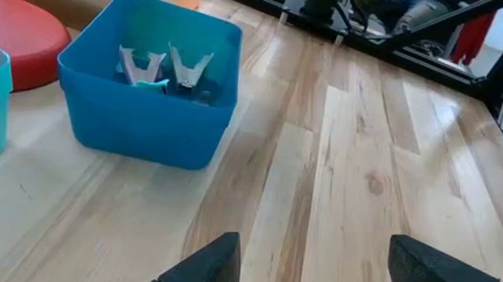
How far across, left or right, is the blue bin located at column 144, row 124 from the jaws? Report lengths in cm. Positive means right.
-11.4

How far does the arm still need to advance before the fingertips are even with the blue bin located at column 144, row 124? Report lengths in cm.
18.3

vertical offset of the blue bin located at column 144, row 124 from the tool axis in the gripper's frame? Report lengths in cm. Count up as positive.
0.8

